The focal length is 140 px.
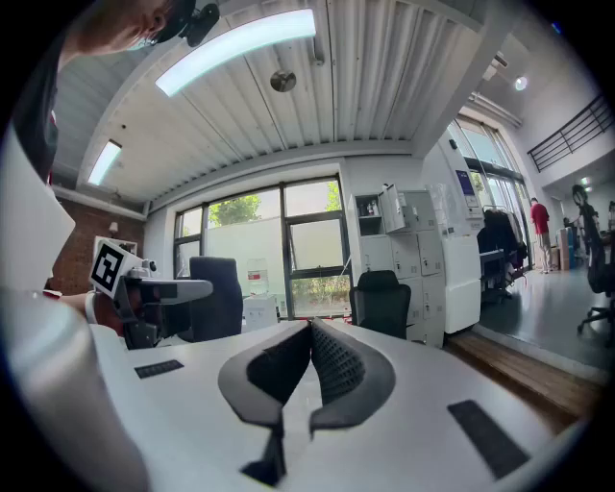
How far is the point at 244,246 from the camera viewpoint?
7.988ft

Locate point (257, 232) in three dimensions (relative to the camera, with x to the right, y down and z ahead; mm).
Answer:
(-887, -281, 2425)

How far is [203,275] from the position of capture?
0.595 ft

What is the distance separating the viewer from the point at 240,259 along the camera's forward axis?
7.930ft

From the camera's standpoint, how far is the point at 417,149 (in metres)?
1.722

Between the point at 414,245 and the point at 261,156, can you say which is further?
the point at 261,156

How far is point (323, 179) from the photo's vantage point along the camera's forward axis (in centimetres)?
236.1

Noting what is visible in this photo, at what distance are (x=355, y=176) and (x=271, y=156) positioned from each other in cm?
135.4

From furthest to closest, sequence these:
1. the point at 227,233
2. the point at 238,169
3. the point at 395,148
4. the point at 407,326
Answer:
the point at 227,233 → the point at 238,169 → the point at 395,148 → the point at 407,326

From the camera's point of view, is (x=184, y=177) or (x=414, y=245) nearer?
(x=414, y=245)

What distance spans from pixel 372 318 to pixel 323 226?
5.084 ft

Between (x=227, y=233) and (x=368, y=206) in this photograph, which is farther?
(x=227, y=233)

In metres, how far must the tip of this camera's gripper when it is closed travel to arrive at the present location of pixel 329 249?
2.204

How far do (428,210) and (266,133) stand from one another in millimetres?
2301

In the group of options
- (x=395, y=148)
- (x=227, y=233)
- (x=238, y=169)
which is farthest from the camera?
(x=227, y=233)

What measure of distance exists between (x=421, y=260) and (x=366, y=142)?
1902 mm

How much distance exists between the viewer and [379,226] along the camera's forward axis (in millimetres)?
1557

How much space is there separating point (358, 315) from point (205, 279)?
1327 mm

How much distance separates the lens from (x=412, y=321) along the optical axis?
122.8cm

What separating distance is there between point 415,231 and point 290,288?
184.1cm

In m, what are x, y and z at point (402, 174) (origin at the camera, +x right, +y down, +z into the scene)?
(1.442, -1.144, 1.893)

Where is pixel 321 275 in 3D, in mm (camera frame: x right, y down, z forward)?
(188, 397, 2125)

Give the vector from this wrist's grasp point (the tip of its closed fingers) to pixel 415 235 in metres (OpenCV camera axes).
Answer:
(1.120, -0.183, 1.217)

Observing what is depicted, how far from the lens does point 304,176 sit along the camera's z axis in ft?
7.621

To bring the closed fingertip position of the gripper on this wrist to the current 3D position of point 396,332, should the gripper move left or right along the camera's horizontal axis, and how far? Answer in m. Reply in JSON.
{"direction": "right", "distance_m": 0.713}

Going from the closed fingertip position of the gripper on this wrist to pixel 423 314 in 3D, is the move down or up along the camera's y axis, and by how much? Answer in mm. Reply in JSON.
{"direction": "down", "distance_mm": 638}

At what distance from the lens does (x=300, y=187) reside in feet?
8.046
